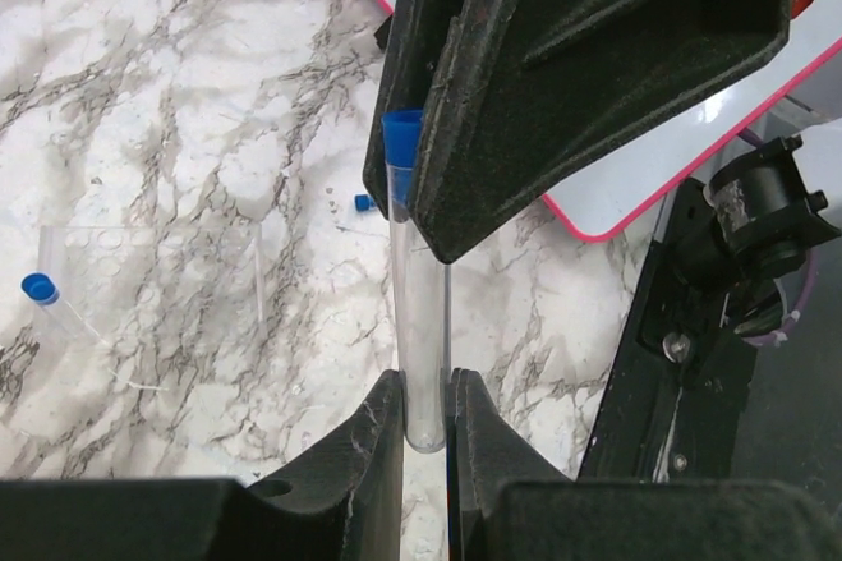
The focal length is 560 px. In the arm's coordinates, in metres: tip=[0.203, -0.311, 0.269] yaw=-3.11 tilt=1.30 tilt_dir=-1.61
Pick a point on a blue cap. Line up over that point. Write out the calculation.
Blue cap: pixel (400, 122)
Going straight down, the gripper lands at: (433, 383)
Gap right in the picture ≈ -0.020 m
Gap up in the picture ≈ 0.028 m
Picture right, in the arm's axes = (cos(yaw), sin(yaw)) = (cos(-3.11), sin(-3.11)) = (-1.000, -0.032)
Picture up, in the arm's axes = (-sin(yaw), cos(yaw)) = (0.032, -1.000)
Move = gap right × picture right + gap up × picture up = -0.020 × (-1.000, -0.032) + 0.028 × (0.032, -1.000) = (0.021, -0.027) m
New position = tip + move = (0.203, -0.311) + (0.021, -0.027) = (0.224, -0.338) m
Distance to move = √(0.021² + (-0.027)²) = 0.034 m
Lined up before the move (within 0.02 m)? 0.034 ≥ 0.02, so no
